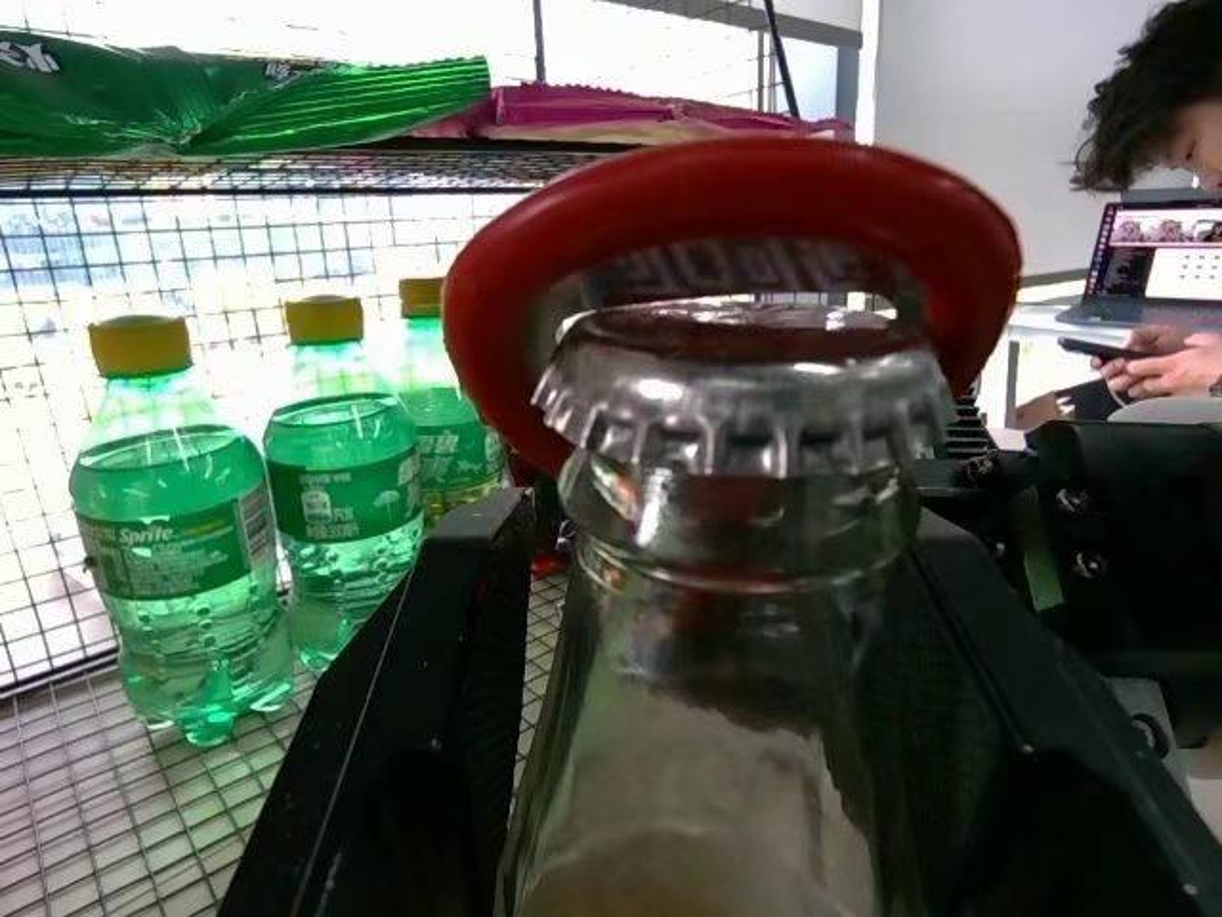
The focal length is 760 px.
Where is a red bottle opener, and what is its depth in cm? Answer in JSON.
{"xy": [734, 209], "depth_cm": 5.9}
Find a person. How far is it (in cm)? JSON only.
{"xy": [1148, 98], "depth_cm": 87.6}
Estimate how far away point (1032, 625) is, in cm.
6.8
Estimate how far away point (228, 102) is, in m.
0.184
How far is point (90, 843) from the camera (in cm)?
24.3
